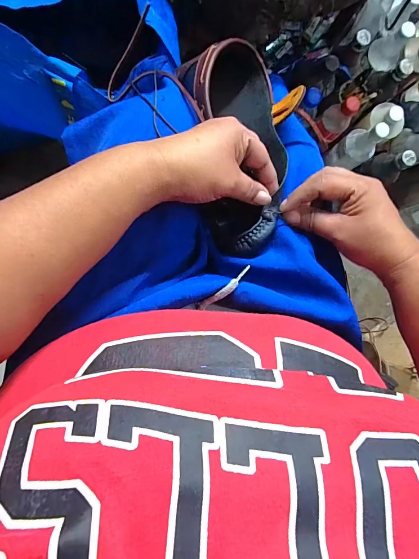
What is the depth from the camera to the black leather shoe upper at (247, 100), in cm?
35.4
